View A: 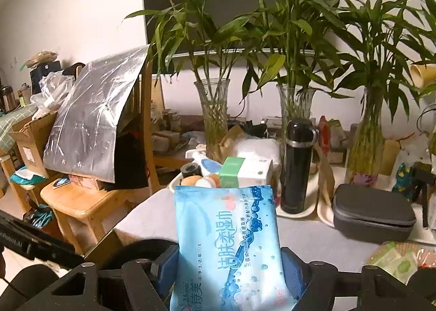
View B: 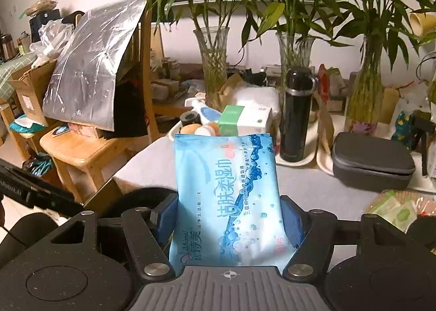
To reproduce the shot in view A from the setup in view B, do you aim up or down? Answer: Up.
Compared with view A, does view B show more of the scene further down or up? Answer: Down.
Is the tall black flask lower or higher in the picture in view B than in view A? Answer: Higher.
